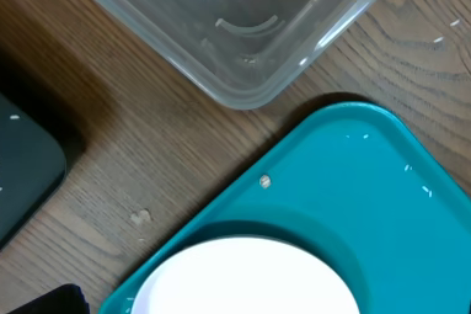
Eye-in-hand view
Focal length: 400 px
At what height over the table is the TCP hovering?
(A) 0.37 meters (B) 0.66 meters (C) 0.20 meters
C
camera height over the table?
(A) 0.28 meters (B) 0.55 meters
A
